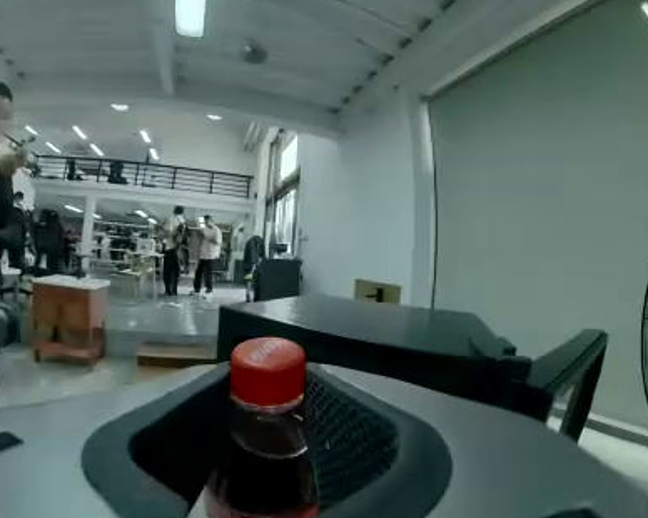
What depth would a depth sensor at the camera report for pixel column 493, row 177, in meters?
1.51
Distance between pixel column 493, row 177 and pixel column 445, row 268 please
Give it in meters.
0.71
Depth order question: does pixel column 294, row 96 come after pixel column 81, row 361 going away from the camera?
Yes
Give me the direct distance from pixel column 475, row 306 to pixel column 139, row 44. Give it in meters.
3.37
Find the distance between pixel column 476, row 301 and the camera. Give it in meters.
1.62
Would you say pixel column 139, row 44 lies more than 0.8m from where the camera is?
Yes
